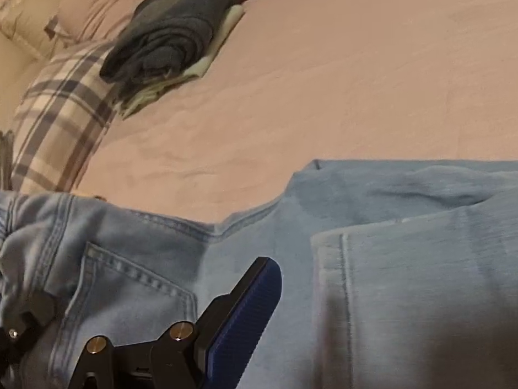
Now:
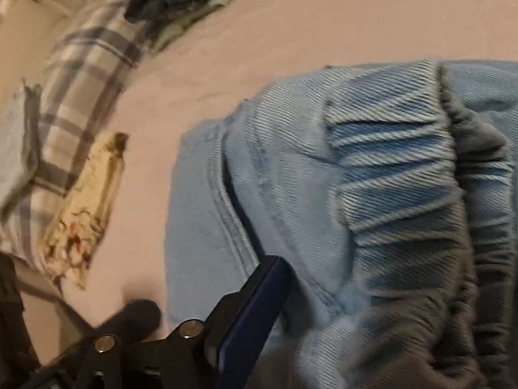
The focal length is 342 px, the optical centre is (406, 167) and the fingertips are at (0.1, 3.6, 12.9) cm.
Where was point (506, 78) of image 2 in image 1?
[475, 176]
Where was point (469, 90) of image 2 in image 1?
[446, 187]
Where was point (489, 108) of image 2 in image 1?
[462, 201]
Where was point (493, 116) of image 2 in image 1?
[467, 209]
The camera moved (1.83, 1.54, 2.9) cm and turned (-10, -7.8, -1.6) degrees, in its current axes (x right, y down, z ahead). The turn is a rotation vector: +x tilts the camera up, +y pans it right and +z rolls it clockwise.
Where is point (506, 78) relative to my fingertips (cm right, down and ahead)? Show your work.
Same point in image 1: (475, 176)
Lens distortion: too large to triangulate
Depth by eye ≈ 12.7 cm
Right of the camera ≈ 3.9 cm
Down from the camera ≈ -3.5 cm
From the fingertips = (right, down, depth) - fingertips = (3.9, -3.5, 12.7) - (0.1, 3.6, 12.9) = (3.8, -7.1, -0.2) cm
Between the fingers? no
